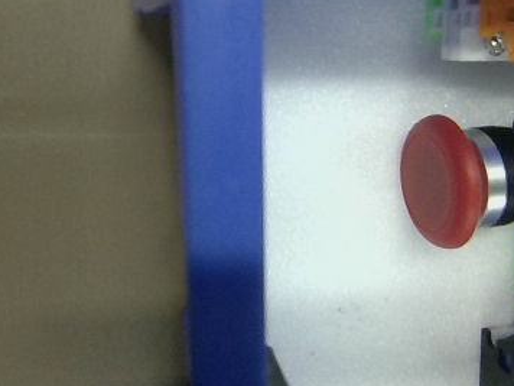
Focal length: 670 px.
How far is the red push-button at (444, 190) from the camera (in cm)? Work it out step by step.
Real span ~ 4.4 cm
Endpoints: (444, 116), (444, 247)
Span in the image = 247 - 116 = 131 px
Distance = focal length * real span / span in the image = 670 * 4.4 / 131 = 22.5 cm
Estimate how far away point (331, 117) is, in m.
0.24
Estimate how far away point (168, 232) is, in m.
0.24
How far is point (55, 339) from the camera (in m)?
0.24
